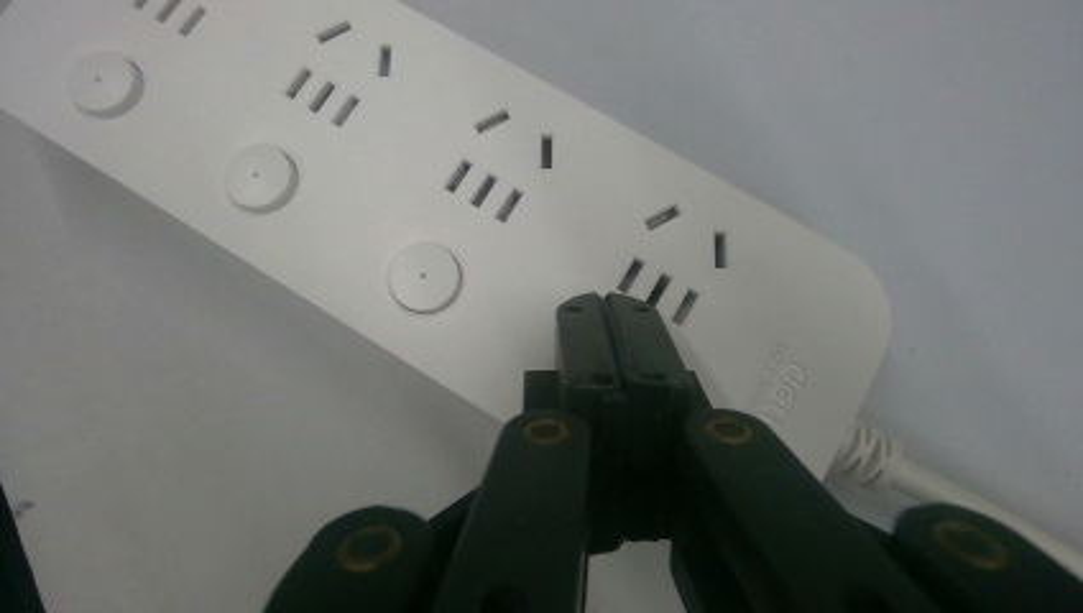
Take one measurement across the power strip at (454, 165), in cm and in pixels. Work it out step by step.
True span ≈ 6.7 cm
Edge pixels: (362, 333), (510, 65)
Apparent span = √((510 - 362)² + (333 - 65)²) = 306 px
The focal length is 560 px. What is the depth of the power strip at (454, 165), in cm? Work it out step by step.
Depth = focal length · true span / apparent span = 560 · 6.7 / 306 = 12.3 cm
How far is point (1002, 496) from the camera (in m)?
0.14
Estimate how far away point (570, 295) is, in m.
0.11
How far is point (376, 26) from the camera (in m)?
0.12
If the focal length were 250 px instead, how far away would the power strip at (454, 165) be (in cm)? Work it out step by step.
Depth = focal length · true span / apparent span = 250 · 6.7 / 306 = 5.5 cm
